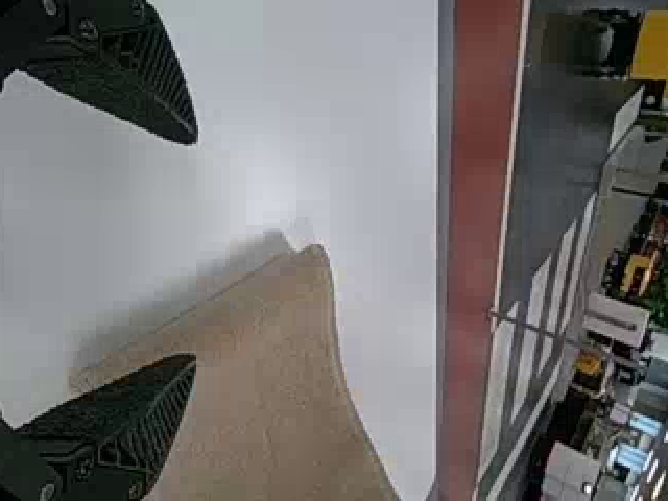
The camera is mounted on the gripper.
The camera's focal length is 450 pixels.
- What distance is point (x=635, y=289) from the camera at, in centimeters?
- 785.4 centimeters.
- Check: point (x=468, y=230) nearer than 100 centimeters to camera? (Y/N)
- N.
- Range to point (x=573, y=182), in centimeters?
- I'd estimate 459.5 centimeters.
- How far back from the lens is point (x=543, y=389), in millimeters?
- It's about 6309 millimeters away.
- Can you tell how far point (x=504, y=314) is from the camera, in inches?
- I'd estimate 151.4 inches.
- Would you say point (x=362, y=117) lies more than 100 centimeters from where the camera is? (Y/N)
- N.
